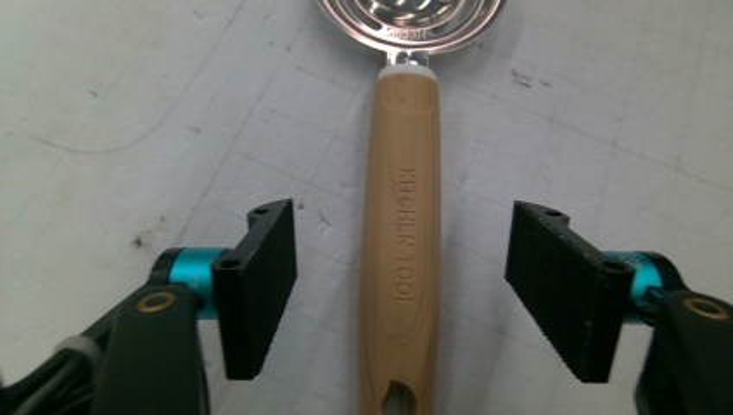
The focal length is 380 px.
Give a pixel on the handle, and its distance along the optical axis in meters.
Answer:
[403, 251], 0.106 meters

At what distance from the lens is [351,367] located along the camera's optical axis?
0.114 meters

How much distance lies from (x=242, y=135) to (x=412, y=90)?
0.061 metres

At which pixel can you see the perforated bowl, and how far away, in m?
(412,21), 0.140 m

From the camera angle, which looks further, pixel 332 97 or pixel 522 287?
pixel 332 97

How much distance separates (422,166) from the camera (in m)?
0.112

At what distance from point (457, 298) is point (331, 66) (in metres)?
0.095

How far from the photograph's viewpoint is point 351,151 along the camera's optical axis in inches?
5.23

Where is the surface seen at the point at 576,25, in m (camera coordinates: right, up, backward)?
(0.086, 0.075, -0.153)

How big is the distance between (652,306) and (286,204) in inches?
3.13

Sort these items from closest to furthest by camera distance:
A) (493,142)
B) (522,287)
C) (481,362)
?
(522,287)
(481,362)
(493,142)

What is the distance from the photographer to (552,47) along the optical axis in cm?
15.0

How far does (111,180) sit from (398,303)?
0.340 ft

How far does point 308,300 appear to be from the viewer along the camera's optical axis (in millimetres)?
118

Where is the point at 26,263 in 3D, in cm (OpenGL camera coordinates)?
(-10.7, -1.8, -11.7)

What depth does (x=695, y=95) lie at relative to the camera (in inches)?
5.79

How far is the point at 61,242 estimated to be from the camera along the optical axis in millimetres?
119

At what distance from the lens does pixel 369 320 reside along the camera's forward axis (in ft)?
0.341

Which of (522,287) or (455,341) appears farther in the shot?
(455,341)
